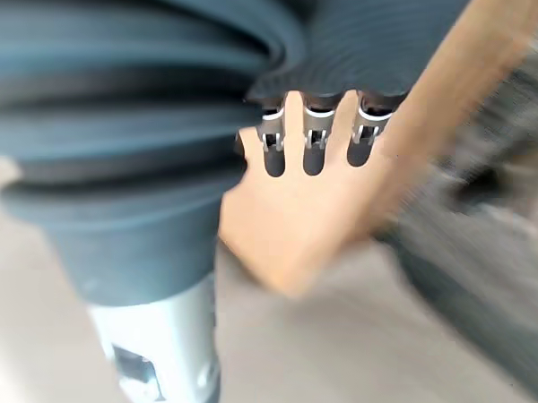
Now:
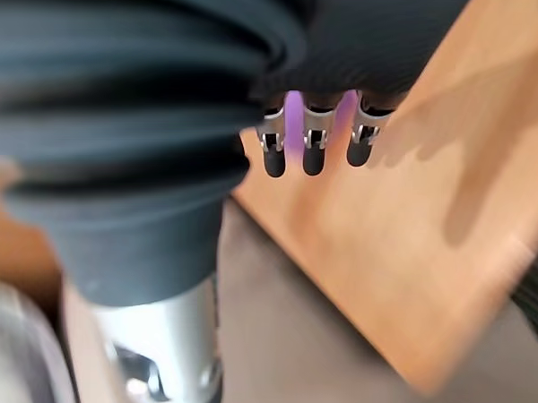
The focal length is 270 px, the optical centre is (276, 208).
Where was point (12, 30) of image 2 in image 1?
on the gripper
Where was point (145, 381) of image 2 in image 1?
on the gripper
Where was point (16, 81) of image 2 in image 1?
on the gripper
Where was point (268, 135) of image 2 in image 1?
on the gripper
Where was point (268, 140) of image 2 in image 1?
on the gripper
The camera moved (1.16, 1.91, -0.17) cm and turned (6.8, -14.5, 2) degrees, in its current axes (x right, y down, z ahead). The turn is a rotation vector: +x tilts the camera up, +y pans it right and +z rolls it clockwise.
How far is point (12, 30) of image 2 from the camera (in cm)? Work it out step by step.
Same point in image 1: it moves with the camera, so can't triangulate
Estimated depth ≈ 3.7 cm
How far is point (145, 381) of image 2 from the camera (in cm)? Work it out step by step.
Same point in image 1: it moves with the camera, so can't triangulate
Estimated depth ≈ 8.4 cm
